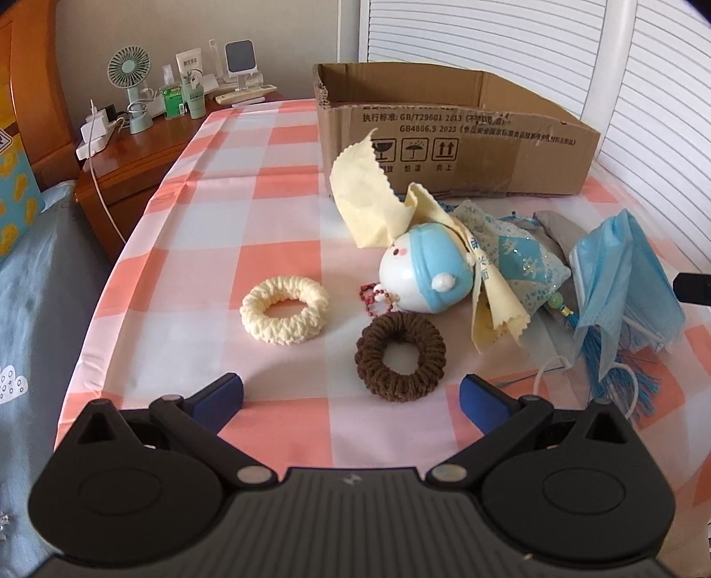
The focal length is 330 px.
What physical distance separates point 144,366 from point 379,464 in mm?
133

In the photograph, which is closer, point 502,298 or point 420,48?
point 502,298

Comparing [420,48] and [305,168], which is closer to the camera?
[305,168]

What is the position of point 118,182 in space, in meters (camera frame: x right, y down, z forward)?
(-0.408, -0.203, 0.446)

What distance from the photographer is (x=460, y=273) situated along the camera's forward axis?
151 mm

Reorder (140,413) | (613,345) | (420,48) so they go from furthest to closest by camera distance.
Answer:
(420,48) → (613,345) → (140,413)

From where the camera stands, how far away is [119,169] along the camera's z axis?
1.451 feet

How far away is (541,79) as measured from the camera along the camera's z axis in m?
0.435

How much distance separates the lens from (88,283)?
0.434m

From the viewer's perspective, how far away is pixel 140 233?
231 millimetres

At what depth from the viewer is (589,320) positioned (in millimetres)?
111

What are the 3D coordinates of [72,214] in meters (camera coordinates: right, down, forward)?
(-0.512, -0.155, 0.429)

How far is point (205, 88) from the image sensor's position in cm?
63.3

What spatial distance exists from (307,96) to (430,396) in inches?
41.66

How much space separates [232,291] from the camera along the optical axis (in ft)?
0.628

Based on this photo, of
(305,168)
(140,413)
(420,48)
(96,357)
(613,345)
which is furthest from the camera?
(420,48)

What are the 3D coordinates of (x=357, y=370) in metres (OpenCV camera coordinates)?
(0.003, 0.033, 0.152)

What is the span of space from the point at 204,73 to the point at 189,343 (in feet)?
2.887

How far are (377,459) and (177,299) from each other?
0.148 meters

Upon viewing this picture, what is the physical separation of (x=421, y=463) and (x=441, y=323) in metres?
0.077

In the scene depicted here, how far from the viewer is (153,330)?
170mm

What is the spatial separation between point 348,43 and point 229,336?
3.440 feet

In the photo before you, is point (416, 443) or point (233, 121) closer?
point (416, 443)
